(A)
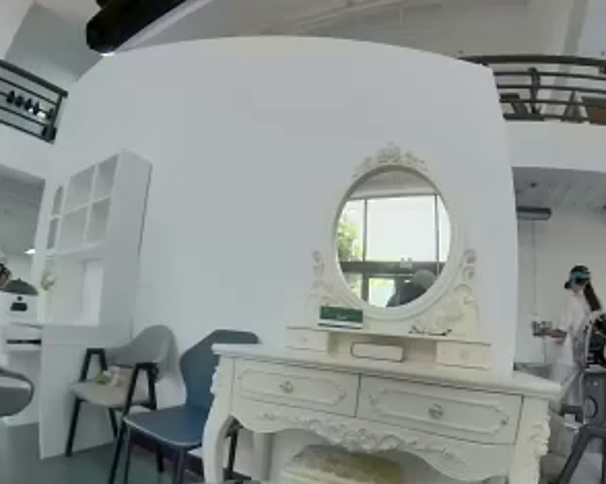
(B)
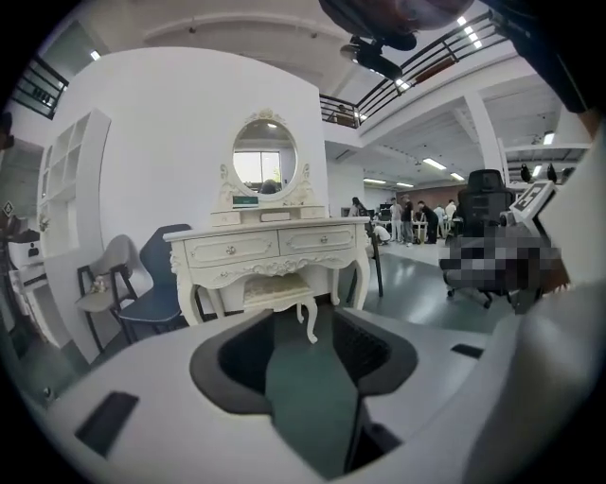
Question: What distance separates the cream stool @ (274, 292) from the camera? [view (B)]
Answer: approx. 619 mm

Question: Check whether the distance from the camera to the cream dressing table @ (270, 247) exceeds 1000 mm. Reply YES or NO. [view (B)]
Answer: NO

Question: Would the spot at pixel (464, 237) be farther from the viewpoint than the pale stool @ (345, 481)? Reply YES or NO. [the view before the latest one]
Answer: YES

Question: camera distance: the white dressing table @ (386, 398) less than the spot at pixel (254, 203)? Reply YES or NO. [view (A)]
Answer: YES

